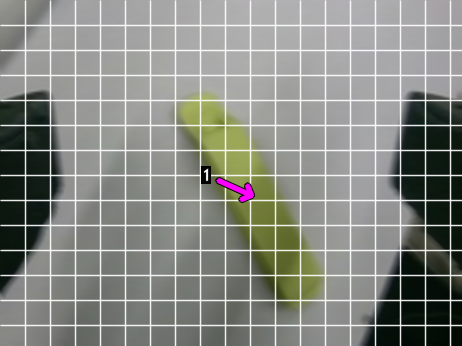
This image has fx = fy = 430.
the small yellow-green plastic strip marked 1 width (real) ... 15 millimeters
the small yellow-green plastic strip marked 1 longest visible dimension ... 67 millimeters
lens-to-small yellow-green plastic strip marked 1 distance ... 122 millimeters
